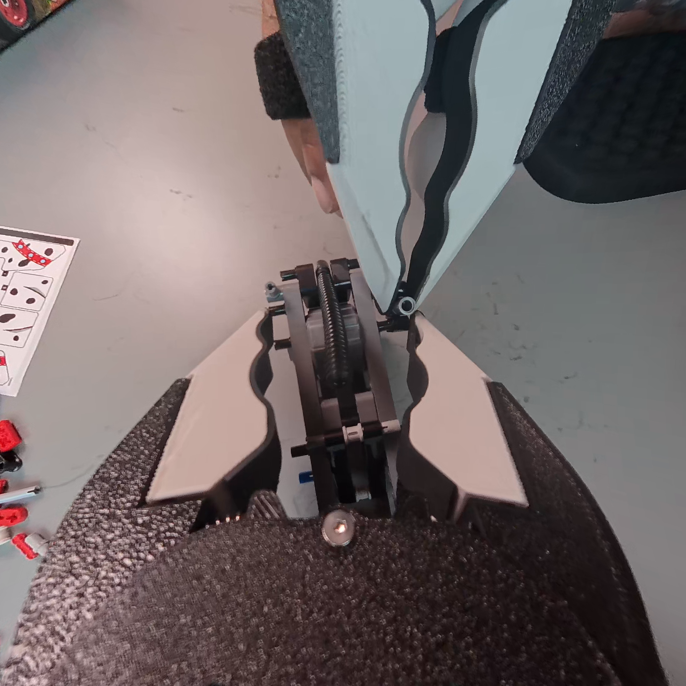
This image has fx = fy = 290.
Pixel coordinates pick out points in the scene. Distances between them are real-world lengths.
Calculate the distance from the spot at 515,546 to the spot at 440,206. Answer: distance from the spot at 515,546 to the spot at 440,206 is roughly 9.9 cm
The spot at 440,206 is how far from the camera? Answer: The camera's distance to the spot at 440,206 comes out to 10.3 cm.
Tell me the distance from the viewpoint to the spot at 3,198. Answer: The depth of the spot at 3,198 is 20.2 cm.
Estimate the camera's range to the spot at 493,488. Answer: The distance between the lens and the spot at 493,488 is 6.2 cm.
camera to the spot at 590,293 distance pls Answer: The distance from the camera to the spot at 590,293 is 18.8 cm.
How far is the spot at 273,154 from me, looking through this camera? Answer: The camera's distance to the spot at 273,154 comes out to 21.3 cm.
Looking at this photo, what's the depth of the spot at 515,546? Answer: From the lens, the spot at 515,546 is about 5.3 cm away.
